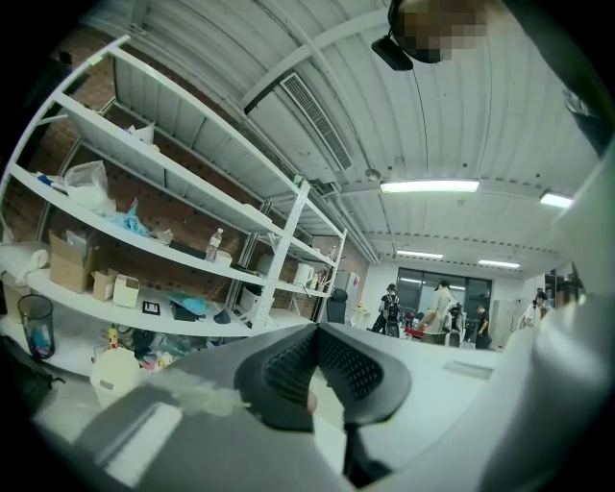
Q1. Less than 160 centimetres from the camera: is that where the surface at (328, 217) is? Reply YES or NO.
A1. NO

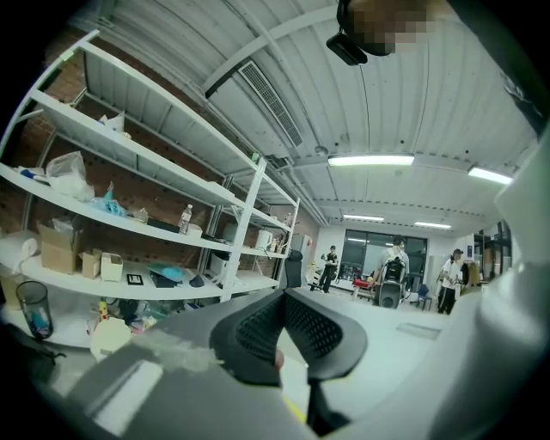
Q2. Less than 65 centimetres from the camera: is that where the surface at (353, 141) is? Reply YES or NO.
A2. NO

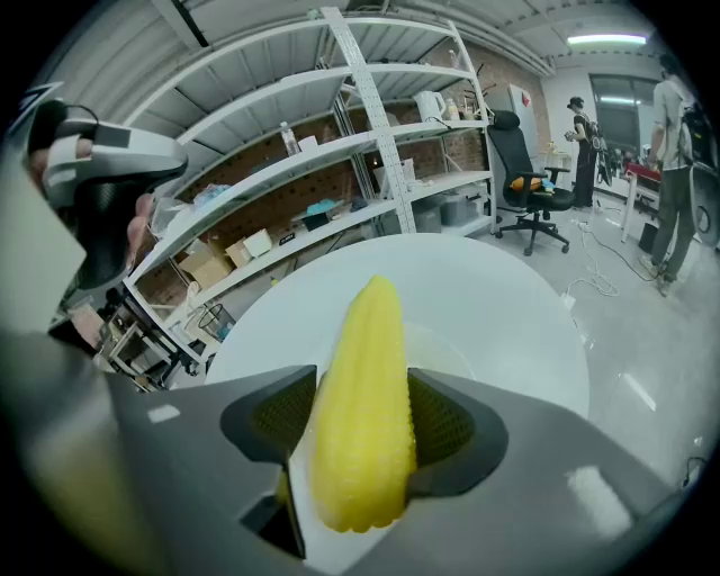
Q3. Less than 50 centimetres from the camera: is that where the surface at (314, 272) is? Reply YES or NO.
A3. YES

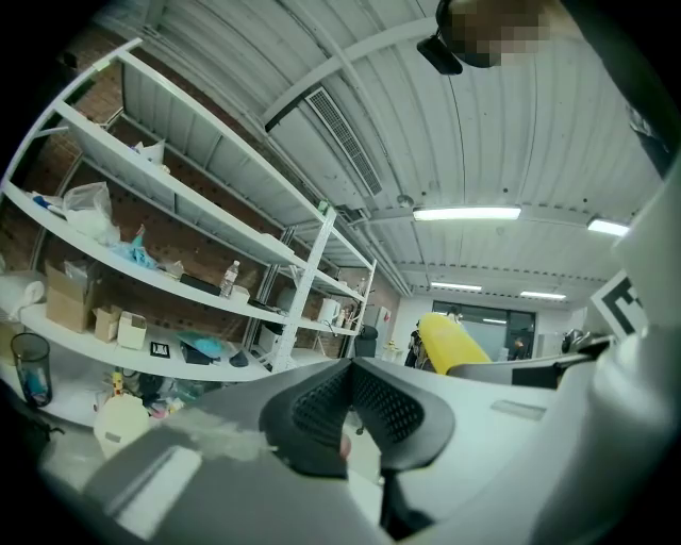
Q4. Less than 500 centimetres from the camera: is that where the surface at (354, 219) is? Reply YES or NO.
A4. YES

